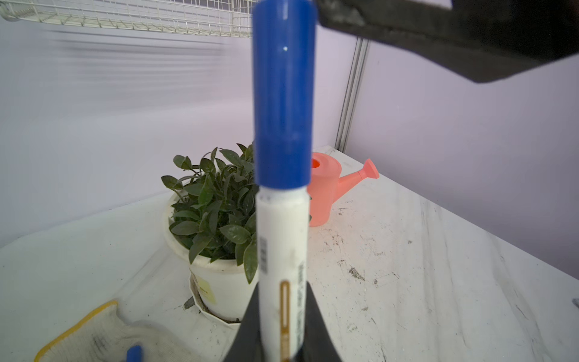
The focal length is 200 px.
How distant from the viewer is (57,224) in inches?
14.71

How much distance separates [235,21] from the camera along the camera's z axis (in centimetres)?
38.8

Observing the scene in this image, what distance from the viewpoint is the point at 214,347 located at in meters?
0.251

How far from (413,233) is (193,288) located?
0.435 meters

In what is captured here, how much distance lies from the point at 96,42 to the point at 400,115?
2.277ft

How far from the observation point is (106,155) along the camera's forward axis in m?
0.377

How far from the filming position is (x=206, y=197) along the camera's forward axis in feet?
0.620

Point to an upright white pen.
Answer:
[282,251]

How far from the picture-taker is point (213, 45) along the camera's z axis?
401mm

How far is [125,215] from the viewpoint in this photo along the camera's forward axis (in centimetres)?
40.7

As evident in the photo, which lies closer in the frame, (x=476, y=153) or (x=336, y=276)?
(x=336, y=276)

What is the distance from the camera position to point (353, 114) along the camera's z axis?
28.41 inches

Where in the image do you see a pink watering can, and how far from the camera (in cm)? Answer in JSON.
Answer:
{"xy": [329, 187], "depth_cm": 38.4}

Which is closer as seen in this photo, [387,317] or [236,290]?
[236,290]

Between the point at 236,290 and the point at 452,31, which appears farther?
the point at 236,290

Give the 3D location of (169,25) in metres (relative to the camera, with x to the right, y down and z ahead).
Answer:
(-0.192, -0.240, 0.342)

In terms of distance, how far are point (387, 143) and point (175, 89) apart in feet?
1.980

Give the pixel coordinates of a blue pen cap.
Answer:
(284, 94)

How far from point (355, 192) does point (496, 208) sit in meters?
0.320

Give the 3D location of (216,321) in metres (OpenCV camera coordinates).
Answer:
(-0.089, 0.176, 0.269)
